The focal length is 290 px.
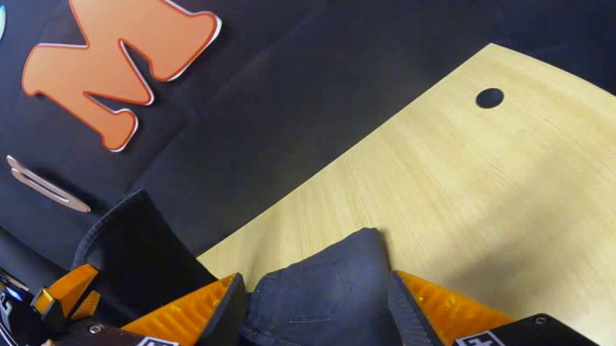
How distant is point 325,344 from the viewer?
30.0 centimetres

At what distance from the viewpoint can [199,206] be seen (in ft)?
2.131

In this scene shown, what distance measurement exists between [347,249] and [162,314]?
0.312m

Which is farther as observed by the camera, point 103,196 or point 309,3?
point 103,196

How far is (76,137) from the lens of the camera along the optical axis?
42.4 cm

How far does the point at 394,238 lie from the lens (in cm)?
39.3

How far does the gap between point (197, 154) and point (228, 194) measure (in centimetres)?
14.7

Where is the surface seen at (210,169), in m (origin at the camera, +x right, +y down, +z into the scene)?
(-0.205, -0.006, 0.566)

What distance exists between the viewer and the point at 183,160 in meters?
0.532

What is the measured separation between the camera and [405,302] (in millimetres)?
113

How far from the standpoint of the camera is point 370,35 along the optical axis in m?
0.422

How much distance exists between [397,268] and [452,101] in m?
0.374

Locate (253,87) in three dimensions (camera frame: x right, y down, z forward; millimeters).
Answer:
(-93, -164, 451)

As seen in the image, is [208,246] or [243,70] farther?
[208,246]

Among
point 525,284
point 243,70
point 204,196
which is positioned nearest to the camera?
point 525,284

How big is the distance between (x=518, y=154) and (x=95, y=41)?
26.70 inches

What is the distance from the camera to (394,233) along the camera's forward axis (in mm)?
400
